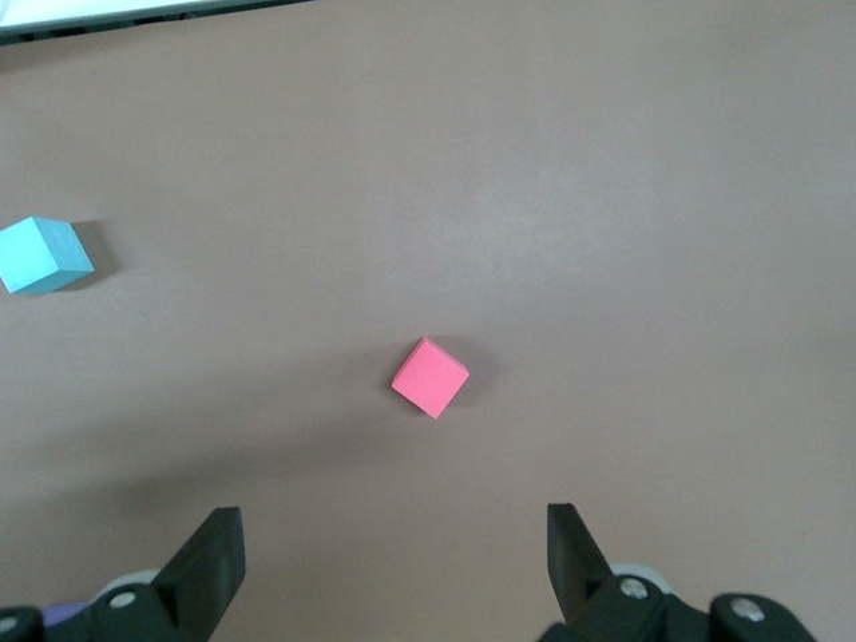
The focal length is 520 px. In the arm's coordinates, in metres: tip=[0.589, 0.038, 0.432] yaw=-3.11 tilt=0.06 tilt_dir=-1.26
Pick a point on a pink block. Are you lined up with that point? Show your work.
Pink block: at (430, 377)
Going straight down, the gripper lands at: (424, 360)
Error right in the image ≈ 0.005 m
Error up in the image ≈ -0.018 m
Image right, in the arm's axes = (cos(yaw), sin(yaw)) = (cos(-3.11), sin(-3.11)) = (-1.000, -0.032)
Image up, in the arm's axes = (-sin(yaw), cos(yaw)) = (0.032, -1.000)
Move = error right * image right + error up * image up = 0.005 * (-1.000, -0.032) + (-0.018) * (0.032, -1.000) = (-0.006, 0.018) m
Target = tip + move = (0.589, 0.038) + (-0.006, 0.018) = (0.583, 0.056) m
Length of the move = sqrt((-0.006)^2 + 0.018^2) = 0.019 m
Lined up (within 0.02 m)? 0.019 < 0.02, so yes
